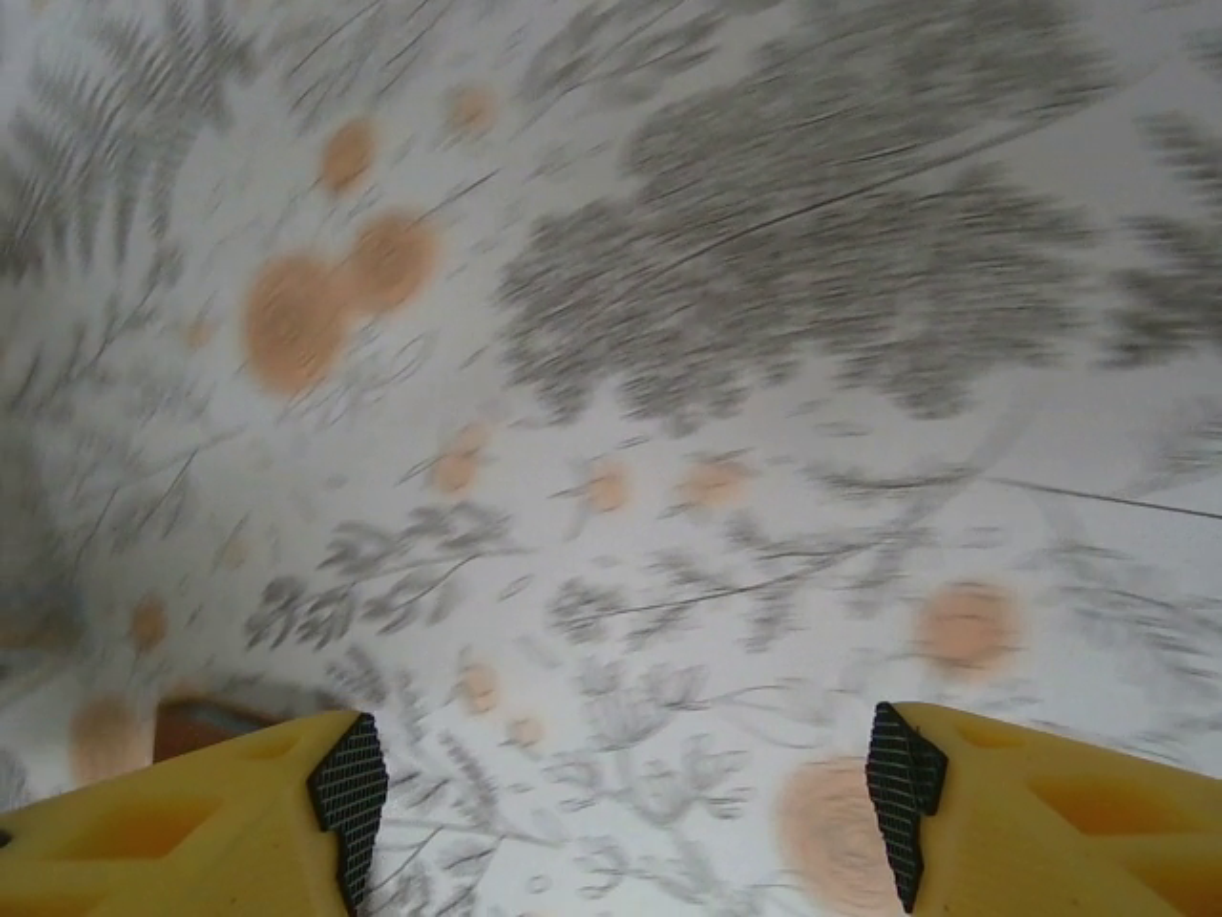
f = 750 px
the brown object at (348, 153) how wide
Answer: About 24 mm.
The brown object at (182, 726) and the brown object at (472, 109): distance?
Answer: About 216 mm.
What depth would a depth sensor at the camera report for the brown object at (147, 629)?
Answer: About 261 mm.
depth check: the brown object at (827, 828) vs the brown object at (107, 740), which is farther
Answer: The brown object at (107, 740).
